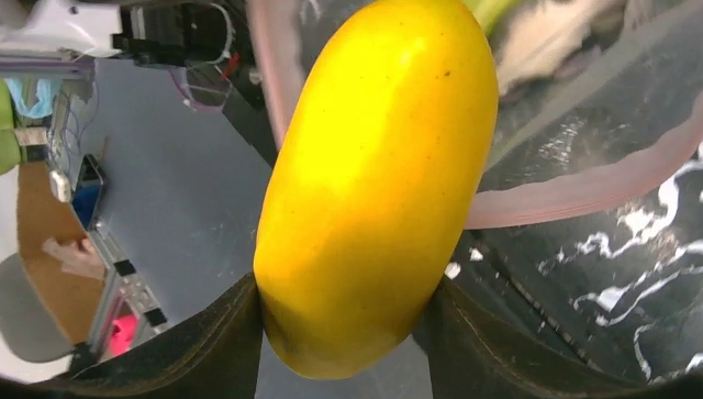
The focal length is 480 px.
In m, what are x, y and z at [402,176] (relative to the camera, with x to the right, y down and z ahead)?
(0.011, -0.005, 0.099)

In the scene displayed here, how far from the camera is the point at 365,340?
12.0 centimetres

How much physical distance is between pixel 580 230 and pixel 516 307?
88 mm

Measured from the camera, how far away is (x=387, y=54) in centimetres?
9.5

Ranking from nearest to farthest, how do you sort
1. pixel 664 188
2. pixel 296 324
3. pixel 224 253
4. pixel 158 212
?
pixel 296 324, pixel 664 188, pixel 224 253, pixel 158 212

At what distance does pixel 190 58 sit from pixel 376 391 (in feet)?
1.364

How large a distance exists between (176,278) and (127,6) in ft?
2.199

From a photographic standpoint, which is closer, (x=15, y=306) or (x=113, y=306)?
(x=113, y=306)

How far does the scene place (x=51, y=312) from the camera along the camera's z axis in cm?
122.4

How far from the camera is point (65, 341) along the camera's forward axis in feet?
4.078

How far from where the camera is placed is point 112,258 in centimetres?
84.1

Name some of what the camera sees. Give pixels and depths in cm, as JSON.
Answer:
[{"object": "yellow fruit", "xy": [379, 164], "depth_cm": 9.8}]

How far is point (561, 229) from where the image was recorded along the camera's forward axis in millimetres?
369

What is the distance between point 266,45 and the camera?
0.152 meters

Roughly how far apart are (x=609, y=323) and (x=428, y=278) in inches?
12.21

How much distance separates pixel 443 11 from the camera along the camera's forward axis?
9.6cm

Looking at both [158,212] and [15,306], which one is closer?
[158,212]

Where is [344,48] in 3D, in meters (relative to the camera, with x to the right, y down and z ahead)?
(-0.001, -0.031, 0.100)
